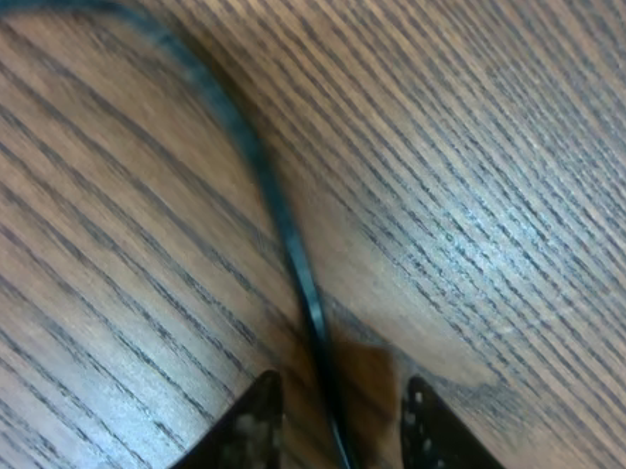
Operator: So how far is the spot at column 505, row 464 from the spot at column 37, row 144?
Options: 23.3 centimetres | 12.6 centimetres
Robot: 12.6 centimetres
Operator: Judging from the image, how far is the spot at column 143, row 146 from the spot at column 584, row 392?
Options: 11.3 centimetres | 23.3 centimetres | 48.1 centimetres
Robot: 11.3 centimetres
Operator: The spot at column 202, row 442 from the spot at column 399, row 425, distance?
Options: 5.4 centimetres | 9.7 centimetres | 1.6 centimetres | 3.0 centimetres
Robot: 5.4 centimetres
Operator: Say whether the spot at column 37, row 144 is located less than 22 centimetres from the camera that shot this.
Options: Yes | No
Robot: Yes
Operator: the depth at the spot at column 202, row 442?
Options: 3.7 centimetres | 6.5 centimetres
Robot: 6.5 centimetres
